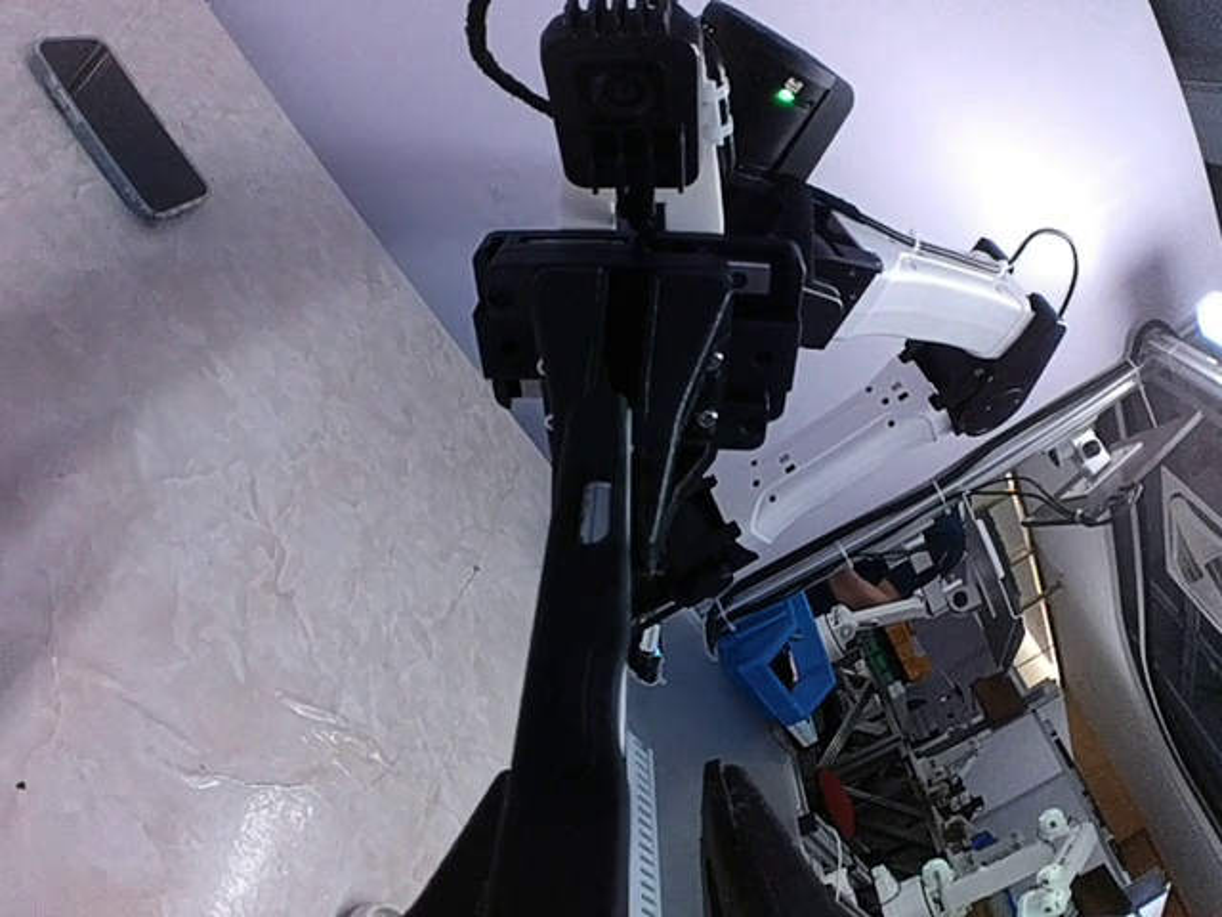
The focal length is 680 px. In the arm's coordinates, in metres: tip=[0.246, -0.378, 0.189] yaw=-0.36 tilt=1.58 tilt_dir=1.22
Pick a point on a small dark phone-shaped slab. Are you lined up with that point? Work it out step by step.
Small dark phone-shaped slab: at (119, 125)
Spot straight below the gripper: below the picture
Offset right in the picture ≈ -0.281 m
Offset up in the picture ≈ 0.278 m
Picture right, in the arm's axes = (cos(yaw), sin(yaw)) = (cos(-0.36), sin(-0.36)) = (0.936, -0.352)
Picture up, in the arm's axes = (-sin(yaw), cos(yaw)) = (0.352, 0.936)
Move = offset right × picture right + offset up × picture up = -0.281 × (0.936, -0.352) + 0.278 × (0.352, 0.936) = (-0.165, 0.359) m
Target = tip + move = (0.246, -0.378) + (-0.165, 0.359) = (0.081, -0.019) m
Distance to move = √((-0.165)² + 0.359²) = 0.395 m
Lined up (within 0.02 m)? 0.395 ≥ 0.02, so no
